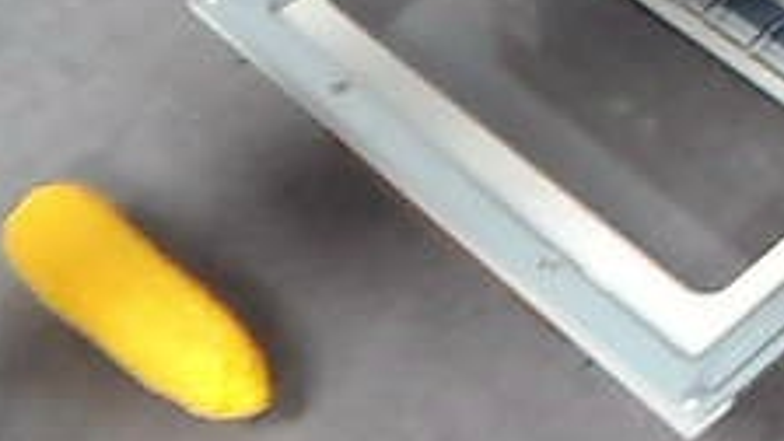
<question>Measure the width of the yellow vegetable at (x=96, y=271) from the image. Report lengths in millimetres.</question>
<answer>41 mm</answer>
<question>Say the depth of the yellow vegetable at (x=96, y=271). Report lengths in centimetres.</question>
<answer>58.9 cm</answer>
